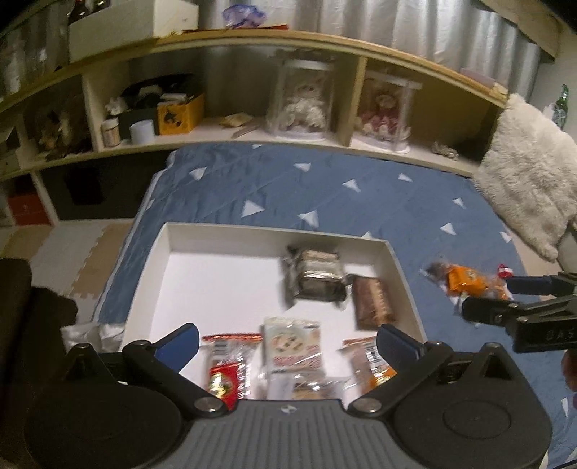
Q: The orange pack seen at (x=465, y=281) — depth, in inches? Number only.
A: 14.7
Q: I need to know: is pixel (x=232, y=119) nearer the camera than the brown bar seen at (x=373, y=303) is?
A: No.
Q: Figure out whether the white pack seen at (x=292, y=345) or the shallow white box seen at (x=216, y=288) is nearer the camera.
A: white pack
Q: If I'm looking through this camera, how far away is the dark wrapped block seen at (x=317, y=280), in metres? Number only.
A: 0.327
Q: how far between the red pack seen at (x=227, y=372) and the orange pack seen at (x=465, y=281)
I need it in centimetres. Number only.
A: 38.2
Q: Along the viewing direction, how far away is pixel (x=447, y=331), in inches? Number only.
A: 13.3
